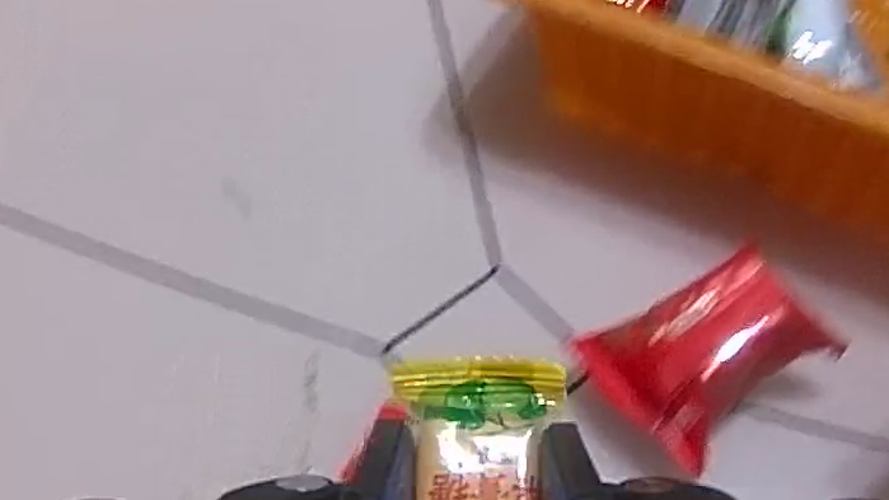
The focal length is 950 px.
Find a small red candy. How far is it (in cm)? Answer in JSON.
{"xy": [693, 358], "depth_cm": 24.0}
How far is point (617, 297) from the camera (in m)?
0.29
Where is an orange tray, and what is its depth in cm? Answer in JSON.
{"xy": [799, 139], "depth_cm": 28.0}
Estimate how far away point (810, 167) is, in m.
0.29
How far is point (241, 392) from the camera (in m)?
0.26
